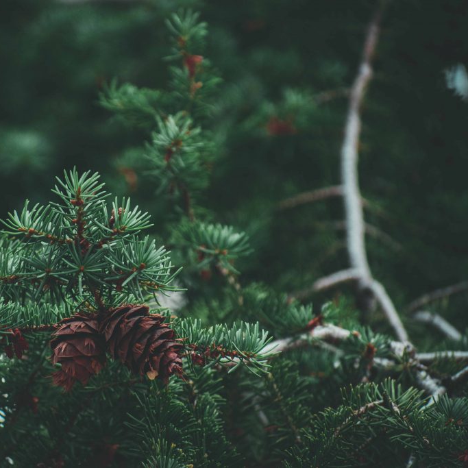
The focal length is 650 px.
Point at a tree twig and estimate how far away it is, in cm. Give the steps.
Position in the image: (329, 282)
Edges: (292, 297), (358, 271)
Span in pixels = √((358 − 292)² + (297 − 271)²) = 71 px
Real span ≈ 6.5 cm
Depth = focal length × real span ÷ span in pixels = 650 × 6.5 ÷ 71 = 59.5 cm
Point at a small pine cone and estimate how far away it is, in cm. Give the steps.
Position in the image: (142, 342)
Edges: (109, 314), (181, 374)
Span in pixels = √((181 − 109)² + (374 − 314)²) = 94 px
Real span ≈ 5.3 cm
Depth = focal length × real span ÷ span in pixels = 650 × 5.3 ÷ 94 = 36.6 cm
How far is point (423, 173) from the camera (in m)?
0.735
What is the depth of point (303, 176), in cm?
76.8
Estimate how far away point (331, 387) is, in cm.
47.2
